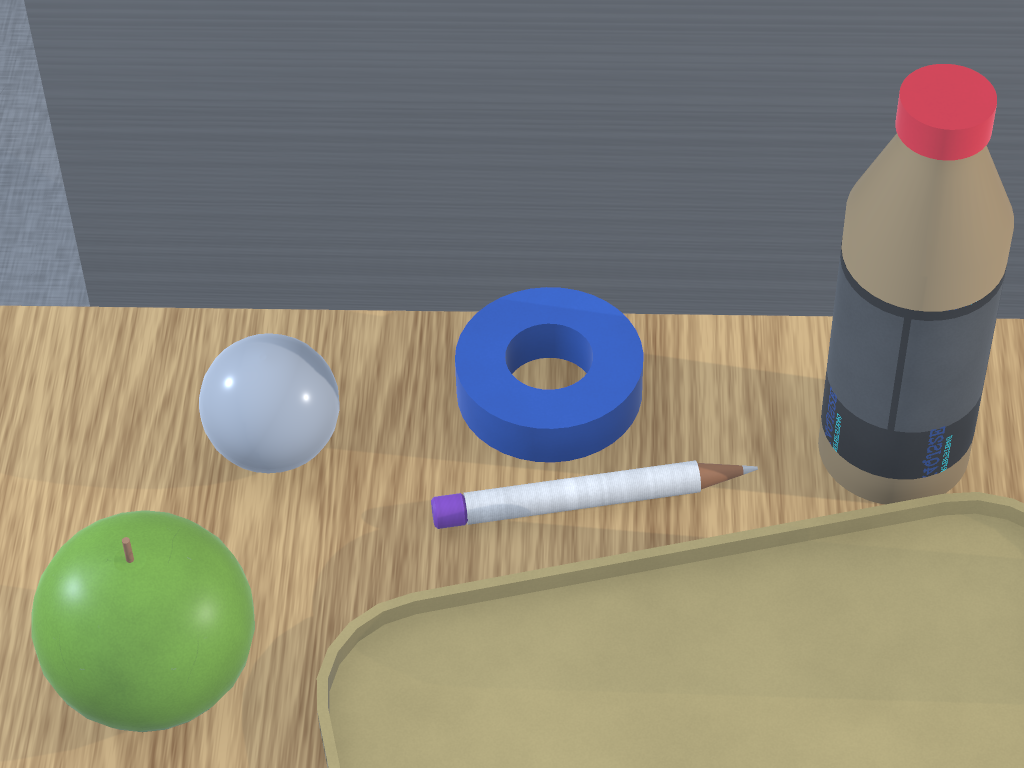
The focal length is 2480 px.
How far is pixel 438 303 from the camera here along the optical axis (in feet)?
4.568

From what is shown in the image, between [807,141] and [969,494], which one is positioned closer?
[969,494]

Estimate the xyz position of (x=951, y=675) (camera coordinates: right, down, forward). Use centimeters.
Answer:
(14.7, 9.7, 82.9)

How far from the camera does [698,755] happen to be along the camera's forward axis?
2.657ft

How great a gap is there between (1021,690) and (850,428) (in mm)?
107

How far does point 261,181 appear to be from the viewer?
1324 millimetres

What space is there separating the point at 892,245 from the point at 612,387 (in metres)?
0.141

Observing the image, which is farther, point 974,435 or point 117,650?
point 974,435

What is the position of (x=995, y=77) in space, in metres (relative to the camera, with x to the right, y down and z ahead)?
(0.244, -0.154, 1.251)

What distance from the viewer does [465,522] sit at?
871 millimetres

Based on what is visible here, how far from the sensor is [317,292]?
138.9cm

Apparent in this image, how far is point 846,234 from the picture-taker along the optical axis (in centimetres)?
80.9

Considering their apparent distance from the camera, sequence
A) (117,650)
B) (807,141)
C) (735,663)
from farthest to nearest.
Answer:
(807,141)
(735,663)
(117,650)

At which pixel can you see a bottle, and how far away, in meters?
[917, 295], 0.797 meters

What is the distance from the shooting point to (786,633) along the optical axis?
84.1 cm

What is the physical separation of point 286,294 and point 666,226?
21.9 centimetres

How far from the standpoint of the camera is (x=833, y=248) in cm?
134.8

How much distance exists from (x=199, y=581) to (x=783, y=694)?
197 millimetres
